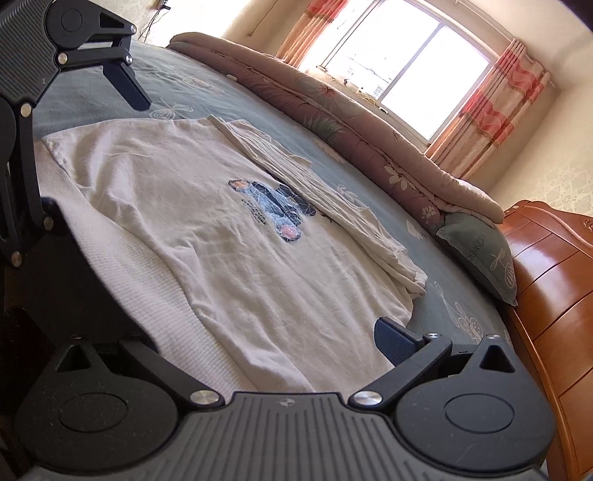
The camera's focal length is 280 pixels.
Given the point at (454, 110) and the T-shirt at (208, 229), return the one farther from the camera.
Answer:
the point at (454, 110)
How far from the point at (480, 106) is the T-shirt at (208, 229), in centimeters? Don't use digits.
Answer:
two hundred seventy-four centimetres
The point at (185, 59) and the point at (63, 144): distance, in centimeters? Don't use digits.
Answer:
one hundred four centimetres
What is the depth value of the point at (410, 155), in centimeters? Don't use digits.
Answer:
ninety-six centimetres
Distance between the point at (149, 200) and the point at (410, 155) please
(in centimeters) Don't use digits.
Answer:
one hundred one centimetres
